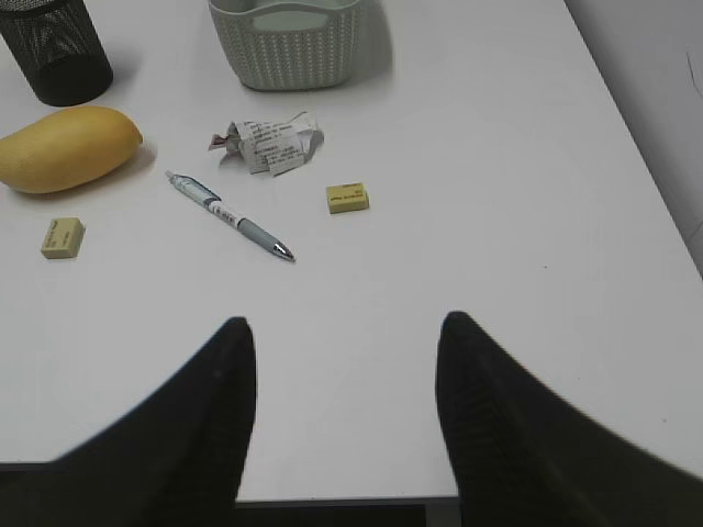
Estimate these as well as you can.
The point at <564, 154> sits 19 in from the camera.
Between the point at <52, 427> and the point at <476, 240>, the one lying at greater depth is the point at <476, 240>.
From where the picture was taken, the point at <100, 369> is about 14 in away.
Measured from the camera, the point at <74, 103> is 21 in away.
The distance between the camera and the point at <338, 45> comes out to 20 in.
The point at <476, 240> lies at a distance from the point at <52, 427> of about 13 in.
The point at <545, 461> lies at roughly 3 in from the camera.
